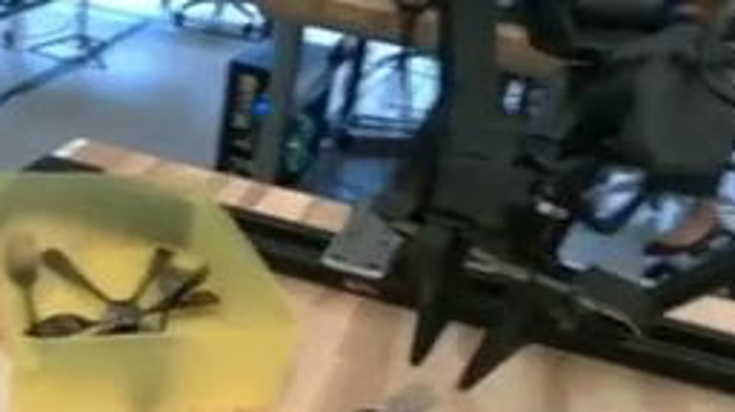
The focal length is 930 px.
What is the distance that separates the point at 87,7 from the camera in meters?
4.40

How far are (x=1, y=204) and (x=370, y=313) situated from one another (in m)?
0.31

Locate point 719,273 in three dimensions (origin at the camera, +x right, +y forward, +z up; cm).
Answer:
(25.6, 73.6, -5.2)

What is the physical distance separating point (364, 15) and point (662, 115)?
152.8 centimetres

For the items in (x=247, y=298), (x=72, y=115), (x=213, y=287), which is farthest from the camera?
(x=72, y=115)

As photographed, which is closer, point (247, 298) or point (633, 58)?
point (633, 58)

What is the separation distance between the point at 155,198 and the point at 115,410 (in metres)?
0.26

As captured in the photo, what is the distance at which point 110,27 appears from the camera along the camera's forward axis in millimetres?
4423

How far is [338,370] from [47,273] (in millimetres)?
242

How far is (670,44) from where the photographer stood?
1.788 feet

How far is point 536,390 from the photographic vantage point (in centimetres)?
70.4

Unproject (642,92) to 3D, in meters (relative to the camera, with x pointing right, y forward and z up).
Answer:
(0.142, 0.531, 0.058)

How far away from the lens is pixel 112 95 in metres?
3.60

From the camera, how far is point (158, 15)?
4634mm

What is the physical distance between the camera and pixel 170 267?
745 mm

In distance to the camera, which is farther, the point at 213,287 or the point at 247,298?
the point at 213,287

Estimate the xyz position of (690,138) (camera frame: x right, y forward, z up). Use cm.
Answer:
(16.6, 52.4, 3.3)

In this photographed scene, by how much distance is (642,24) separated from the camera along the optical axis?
586mm

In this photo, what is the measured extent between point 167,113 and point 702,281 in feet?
9.90

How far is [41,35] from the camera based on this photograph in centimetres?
412.6

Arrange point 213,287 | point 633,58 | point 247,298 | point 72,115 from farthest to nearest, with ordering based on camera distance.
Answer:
1. point 72,115
2. point 213,287
3. point 247,298
4. point 633,58

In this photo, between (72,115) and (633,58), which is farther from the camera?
(72,115)

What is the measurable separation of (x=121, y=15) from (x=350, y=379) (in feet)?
13.69
